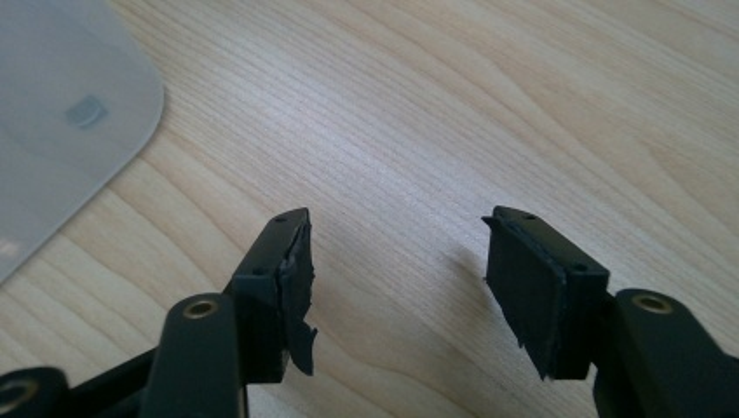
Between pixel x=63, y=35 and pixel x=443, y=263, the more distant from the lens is pixel x=63, y=35.
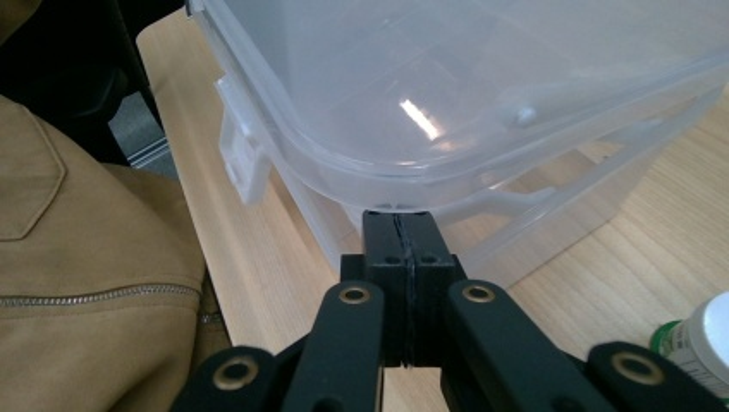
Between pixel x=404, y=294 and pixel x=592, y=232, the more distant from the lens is pixel x=592, y=232.
